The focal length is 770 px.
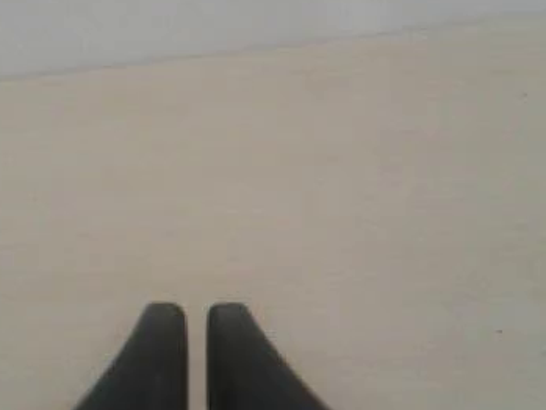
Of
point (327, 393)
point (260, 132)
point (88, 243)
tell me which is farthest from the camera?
point (260, 132)

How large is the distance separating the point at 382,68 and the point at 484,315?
290 mm

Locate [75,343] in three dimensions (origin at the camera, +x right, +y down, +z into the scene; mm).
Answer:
(-99, 69, 381)

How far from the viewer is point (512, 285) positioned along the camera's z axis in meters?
0.408

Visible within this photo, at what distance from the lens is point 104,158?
0.530 metres

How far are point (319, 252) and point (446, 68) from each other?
0.845ft

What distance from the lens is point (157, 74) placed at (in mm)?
643

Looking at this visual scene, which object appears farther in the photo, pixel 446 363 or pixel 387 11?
pixel 387 11

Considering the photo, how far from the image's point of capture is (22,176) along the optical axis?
0.514 metres

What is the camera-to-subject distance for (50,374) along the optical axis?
364mm

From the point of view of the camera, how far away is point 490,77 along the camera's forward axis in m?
0.607

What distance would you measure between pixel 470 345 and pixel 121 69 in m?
0.400

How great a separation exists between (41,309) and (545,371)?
247 mm

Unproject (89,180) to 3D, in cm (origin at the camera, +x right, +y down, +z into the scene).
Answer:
(-12.3, -1.6, 50.7)

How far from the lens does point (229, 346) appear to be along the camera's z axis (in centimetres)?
10.2

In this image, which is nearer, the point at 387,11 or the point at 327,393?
the point at 327,393

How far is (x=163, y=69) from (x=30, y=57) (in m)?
0.118

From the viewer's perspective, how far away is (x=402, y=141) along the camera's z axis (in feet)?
1.748

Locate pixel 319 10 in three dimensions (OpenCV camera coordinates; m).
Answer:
(0.039, -0.164, 0.652)

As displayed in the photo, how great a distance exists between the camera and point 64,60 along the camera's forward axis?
2.148 feet

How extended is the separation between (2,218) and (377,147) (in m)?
0.251

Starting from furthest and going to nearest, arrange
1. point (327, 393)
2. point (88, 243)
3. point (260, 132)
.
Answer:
point (260, 132)
point (88, 243)
point (327, 393)

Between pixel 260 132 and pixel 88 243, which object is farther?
pixel 260 132
